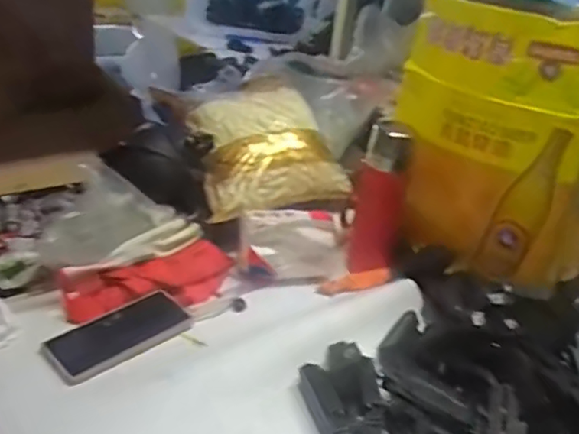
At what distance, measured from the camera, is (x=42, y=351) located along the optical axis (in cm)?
64.6

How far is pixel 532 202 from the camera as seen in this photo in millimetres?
764

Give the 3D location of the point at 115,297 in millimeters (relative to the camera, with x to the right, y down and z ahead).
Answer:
(-222, 103, 735)

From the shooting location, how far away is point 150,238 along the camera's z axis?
77.4 centimetres

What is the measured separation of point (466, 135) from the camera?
0.78 meters

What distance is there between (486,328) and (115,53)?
1.50 metres

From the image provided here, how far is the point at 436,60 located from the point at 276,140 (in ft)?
0.82

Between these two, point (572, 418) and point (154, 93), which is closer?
point (572, 418)

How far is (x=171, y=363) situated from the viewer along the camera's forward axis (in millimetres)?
665

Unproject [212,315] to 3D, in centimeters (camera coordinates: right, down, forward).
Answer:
(-10.0, 12.8, 74.5)

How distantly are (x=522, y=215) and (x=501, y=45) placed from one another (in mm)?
228

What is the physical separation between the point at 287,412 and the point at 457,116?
44.8 centimetres

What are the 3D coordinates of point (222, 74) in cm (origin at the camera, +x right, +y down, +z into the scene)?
(-13.0, -27.5, 111.0)

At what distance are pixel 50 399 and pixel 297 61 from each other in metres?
0.68

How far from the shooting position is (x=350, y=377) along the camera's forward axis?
0.63 m

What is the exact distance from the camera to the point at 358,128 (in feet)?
3.27

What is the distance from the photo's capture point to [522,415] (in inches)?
23.01

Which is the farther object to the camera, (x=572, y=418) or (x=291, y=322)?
(x=291, y=322)

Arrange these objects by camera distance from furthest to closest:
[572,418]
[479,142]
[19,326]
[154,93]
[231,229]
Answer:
[154,93], [231,229], [479,142], [19,326], [572,418]

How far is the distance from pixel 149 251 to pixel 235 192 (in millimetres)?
147

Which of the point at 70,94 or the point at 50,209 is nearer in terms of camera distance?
the point at 50,209

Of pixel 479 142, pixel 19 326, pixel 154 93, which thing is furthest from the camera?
pixel 154 93

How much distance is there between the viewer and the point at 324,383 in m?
0.64
